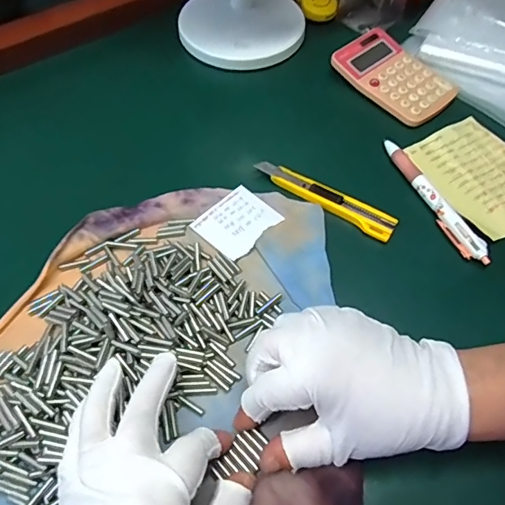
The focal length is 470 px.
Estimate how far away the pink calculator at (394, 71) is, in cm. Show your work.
Opposite edges: (348, 43), (438, 113)
Real size parallel to the image plane ≈ 11.6 cm
Size in pixels = √((438 − 348)² + (113 − 43)²) = 114 px
Distance = focal length × real size ÷ size in pixels = 470 × 11.6 ÷ 114 = 47.8 cm
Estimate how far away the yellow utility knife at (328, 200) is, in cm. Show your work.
Opposite edges: (255, 164), (393, 232)
Real size parallel to the image plane ≈ 13.1 cm
Size in pixels = √((393 − 255)² + (232 − 164)²) = 154 px
Distance = focal length × real size ÷ size in pixels = 470 × 13.1 ÷ 154 = 40.0 cm
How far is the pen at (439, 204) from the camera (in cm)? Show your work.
Opposite edges: (383, 145), (489, 263)
Real size parallel to the image plane ≈ 13.5 cm
Size in pixels = √((489 − 383)² + (263 − 145)²) = 159 px
Distance = focal length × real size ÷ size in pixels = 470 × 13.5 ÷ 159 = 39.9 cm
